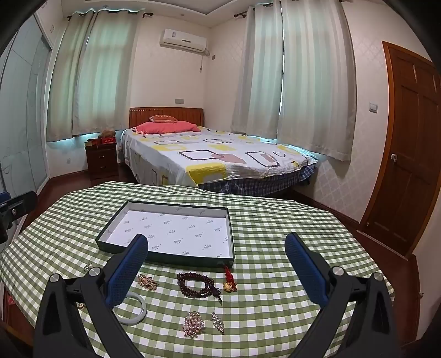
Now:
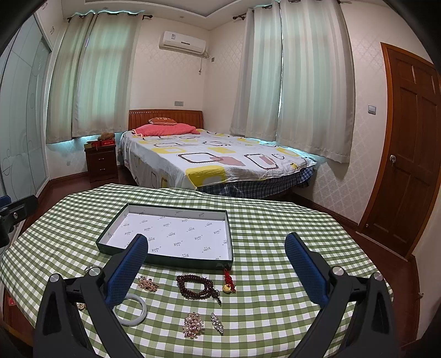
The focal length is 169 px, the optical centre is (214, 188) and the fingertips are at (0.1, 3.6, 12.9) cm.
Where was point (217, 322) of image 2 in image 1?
[218, 321]
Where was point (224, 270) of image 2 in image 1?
[225, 268]
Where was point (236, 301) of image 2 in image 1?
[237, 299]
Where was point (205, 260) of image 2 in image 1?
[205, 258]
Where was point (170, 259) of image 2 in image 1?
[171, 257]
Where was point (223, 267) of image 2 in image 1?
[224, 265]
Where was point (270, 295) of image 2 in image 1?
[271, 293]
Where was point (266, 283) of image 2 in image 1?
[267, 281]
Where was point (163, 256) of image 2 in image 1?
[164, 254]
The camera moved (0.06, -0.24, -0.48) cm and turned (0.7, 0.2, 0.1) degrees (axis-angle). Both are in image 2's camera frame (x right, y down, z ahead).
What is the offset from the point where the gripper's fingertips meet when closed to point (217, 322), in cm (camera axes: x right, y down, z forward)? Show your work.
Same point in image 1: (218, 321)
Lens distortion: too large to triangulate
Depth by eye ≈ 22.4 cm
Right of the camera ≈ 0.5 cm
Down from the camera ≈ 23.0 cm
From the fingertips = (right, down, depth) − fingertips = (0.5, 23.0, 22.4) − (0.1, 3.6, 12.9) = (0.4, 19.4, 9.5) cm
Between the fingers? no
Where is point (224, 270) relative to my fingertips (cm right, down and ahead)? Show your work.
Same point in image 1: (225, 268)
Lens distortion: small
With the camera's turn undone = (225, 268) rotated by (-0.7, -0.2, -0.1) degrees = (225, 271)
Disparity in x = 225 − 224 = 1 px, too small to triangulate
Depth by eye ≈ 32.8 cm
Right of the camera ≈ 2.0 cm
Down from the camera ≈ 17.3 cm
From the fingertips = (right, down, depth) − fingertips = (2.0, 17.3, 32.8) − (0.1, 3.6, 12.9) = (1.9, 13.7, 19.9) cm
Between the fingers? no
